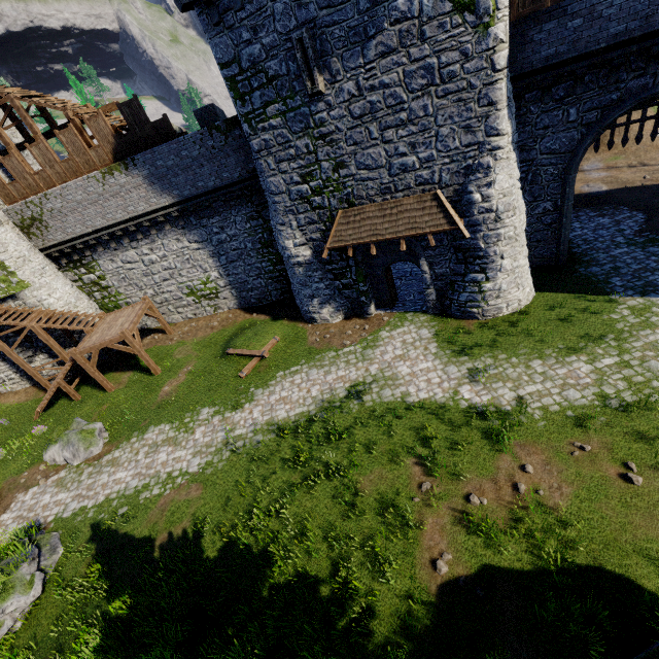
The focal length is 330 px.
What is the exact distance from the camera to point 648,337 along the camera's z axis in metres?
11.6

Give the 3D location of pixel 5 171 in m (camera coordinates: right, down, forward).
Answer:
(-19.84, -9.68, 20.19)

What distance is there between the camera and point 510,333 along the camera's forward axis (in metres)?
13.7

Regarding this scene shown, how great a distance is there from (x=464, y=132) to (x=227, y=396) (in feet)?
48.6

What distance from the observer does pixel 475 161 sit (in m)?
11.9

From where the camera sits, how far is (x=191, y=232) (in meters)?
19.3

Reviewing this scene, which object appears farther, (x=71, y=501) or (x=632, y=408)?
(x=71, y=501)

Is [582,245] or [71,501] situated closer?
[71,501]

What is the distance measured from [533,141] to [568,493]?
1320 cm

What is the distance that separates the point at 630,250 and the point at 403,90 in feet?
43.5

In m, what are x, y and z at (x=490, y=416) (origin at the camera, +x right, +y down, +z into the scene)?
(5.42, 2.93, 11.08)

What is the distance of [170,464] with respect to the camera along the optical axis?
13.8 meters

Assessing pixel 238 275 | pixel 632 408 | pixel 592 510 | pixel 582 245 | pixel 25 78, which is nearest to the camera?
pixel 592 510

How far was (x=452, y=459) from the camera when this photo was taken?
10336 millimetres

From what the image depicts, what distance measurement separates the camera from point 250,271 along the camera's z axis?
2061cm

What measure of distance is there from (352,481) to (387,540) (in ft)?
6.62

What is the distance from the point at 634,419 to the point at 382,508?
7.81 m

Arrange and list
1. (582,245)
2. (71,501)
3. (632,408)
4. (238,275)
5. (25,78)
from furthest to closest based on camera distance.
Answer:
(25,78)
(238,275)
(582,245)
(71,501)
(632,408)

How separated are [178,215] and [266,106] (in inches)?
333

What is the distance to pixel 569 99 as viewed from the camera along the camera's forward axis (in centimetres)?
1243

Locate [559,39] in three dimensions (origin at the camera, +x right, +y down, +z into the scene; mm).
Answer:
(7836, -9869, 11219)

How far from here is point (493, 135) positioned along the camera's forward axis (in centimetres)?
1123

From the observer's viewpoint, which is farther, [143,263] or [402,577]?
[143,263]
